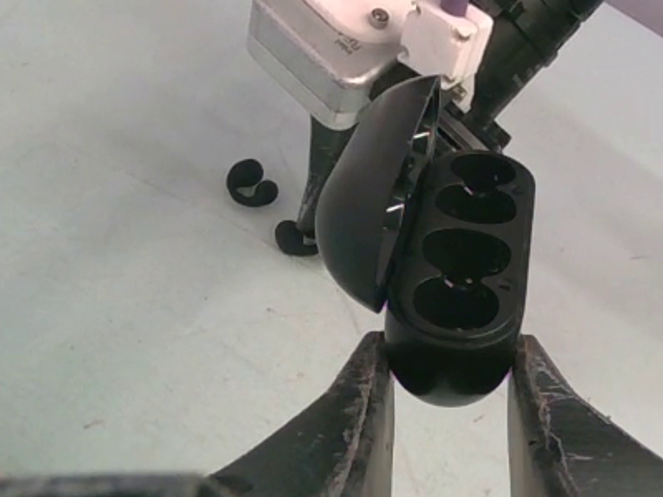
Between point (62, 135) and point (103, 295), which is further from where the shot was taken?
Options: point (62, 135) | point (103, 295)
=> point (62, 135)
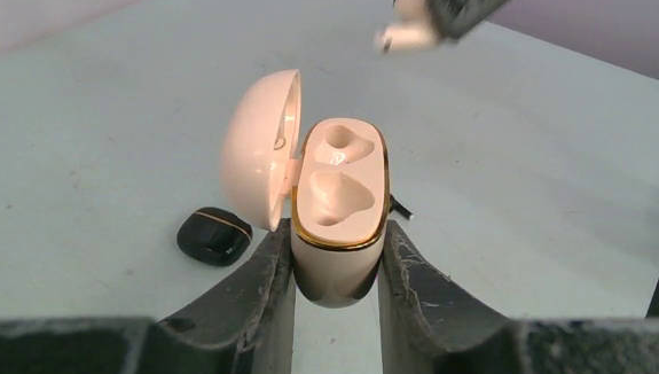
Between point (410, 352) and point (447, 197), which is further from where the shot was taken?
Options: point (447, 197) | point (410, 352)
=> point (447, 197)
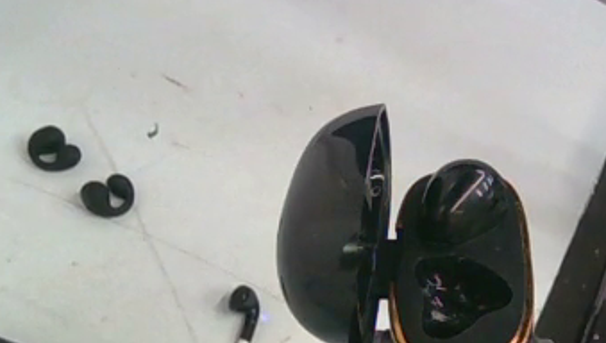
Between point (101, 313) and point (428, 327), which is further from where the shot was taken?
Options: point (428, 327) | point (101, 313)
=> point (101, 313)
